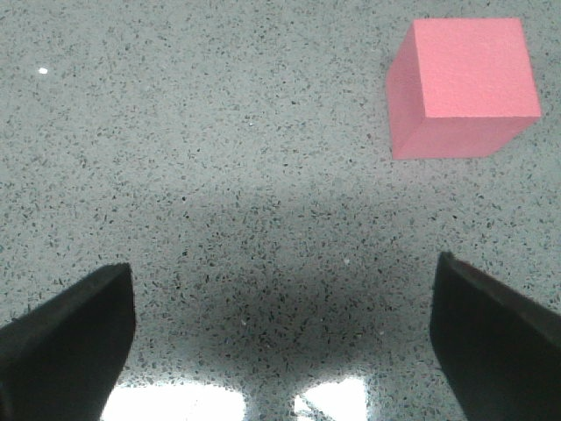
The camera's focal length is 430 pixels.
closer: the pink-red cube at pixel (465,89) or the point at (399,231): pink-red cube at pixel (465,89)
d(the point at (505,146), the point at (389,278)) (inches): 4.5
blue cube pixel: blue cube not visible
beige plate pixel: no beige plate in view
